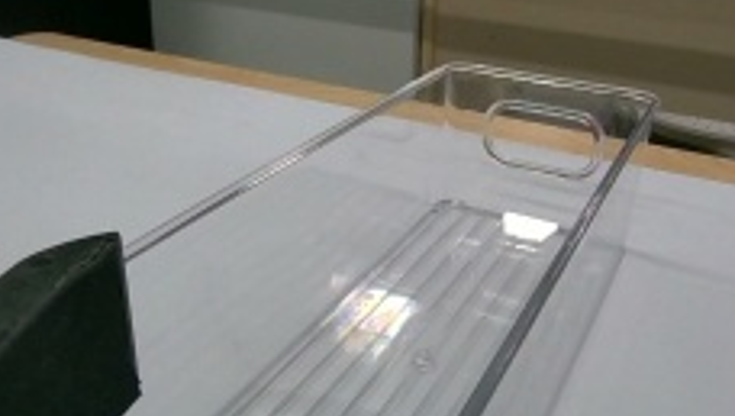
As the crow flies, point (726, 307) to the tray located at (417, 314) is 0.128 m.
The depth of point (536, 143) is 0.293 m.
Between point (440, 391) and point (726, 307), the one lying at greater depth is point (726, 307).
From the lens, the tray located at (417, 314) is about 0.273 m away.
The actual distance between point (465, 104) and point (333, 188) is close to 0.087 m.
In the real scene, point (440, 391) and point (536, 143) are separated by 0.116 m, point to point.
